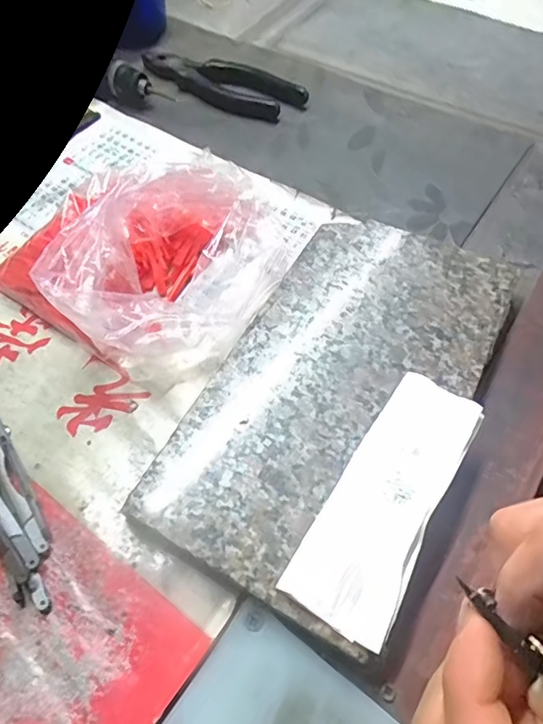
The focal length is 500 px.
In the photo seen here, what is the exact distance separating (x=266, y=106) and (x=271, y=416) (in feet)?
1.012

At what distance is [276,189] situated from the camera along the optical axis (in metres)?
0.394

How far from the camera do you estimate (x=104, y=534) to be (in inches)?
10.33

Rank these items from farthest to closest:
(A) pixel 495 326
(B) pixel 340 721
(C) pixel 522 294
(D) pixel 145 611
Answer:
(C) pixel 522 294 > (A) pixel 495 326 > (D) pixel 145 611 > (B) pixel 340 721

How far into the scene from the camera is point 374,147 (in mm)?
425

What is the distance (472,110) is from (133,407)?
38.7 centimetres

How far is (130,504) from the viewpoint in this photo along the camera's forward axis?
0.249 meters

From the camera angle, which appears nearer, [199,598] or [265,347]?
[199,598]

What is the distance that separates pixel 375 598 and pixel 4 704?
17.4 centimetres

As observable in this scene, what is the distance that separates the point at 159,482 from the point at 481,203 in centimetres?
31.0

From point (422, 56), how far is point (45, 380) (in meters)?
0.479

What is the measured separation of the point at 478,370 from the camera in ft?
0.911

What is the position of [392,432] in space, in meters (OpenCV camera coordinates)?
(0.062, 0.036, 0.259)

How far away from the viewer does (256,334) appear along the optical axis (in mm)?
299

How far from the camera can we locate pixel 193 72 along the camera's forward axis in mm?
470

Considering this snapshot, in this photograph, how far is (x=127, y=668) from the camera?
0.232 meters

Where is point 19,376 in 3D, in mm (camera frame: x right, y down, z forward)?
(-160, 9, 320)

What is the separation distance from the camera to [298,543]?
23.5 centimetres

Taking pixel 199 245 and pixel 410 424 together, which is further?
pixel 199 245

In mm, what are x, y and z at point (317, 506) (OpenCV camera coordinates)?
(22, 70, 244)

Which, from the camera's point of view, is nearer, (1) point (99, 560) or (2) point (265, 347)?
(1) point (99, 560)

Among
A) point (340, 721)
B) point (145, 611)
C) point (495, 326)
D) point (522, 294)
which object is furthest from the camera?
point (522, 294)
